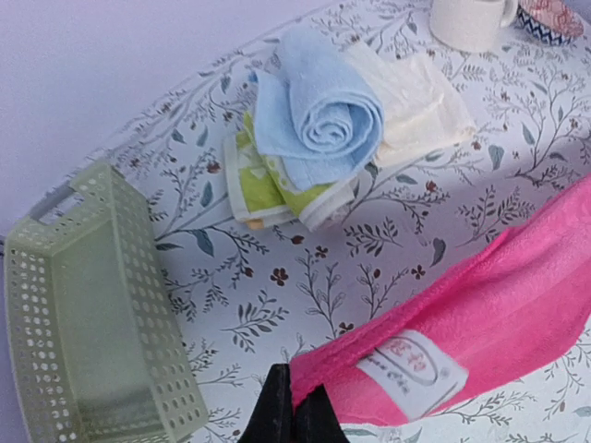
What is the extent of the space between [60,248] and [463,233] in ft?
1.633

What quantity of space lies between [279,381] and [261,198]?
0.774ft

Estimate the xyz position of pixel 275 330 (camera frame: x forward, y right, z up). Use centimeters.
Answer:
(27.7, -1.5, -10.4)

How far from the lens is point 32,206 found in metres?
0.418

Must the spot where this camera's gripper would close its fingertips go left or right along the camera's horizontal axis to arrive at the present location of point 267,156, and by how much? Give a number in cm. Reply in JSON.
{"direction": "left", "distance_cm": 2.3}

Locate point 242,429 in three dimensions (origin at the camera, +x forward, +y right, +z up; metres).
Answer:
(0.248, -0.047, -0.200)

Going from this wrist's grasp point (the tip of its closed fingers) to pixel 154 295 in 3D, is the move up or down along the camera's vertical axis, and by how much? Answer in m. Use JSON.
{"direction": "down", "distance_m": 0.023}

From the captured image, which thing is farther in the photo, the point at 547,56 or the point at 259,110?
the point at 547,56

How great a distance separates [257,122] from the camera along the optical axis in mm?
259

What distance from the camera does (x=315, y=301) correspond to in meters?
0.279

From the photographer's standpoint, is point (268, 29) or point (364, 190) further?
point (268, 29)

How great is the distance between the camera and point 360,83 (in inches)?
9.00

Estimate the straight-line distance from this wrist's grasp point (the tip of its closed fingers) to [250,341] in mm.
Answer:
199

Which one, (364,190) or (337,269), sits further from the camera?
(364,190)

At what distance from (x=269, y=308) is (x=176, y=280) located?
10.7cm

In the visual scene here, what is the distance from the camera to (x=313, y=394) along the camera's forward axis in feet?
0.239

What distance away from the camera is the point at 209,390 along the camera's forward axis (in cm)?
26.7

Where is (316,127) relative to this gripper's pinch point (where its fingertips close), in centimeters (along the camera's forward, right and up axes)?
(14.7, 1.8, 12.2)

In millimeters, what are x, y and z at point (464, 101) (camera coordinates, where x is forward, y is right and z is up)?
(318, 205, 138)

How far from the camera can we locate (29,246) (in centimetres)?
32.2

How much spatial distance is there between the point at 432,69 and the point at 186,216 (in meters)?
0.335

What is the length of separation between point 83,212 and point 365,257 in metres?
0.330

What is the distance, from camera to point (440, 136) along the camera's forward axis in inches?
11.66

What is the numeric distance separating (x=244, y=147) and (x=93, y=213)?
20.7cm

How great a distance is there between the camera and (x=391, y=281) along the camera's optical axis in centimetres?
27.1
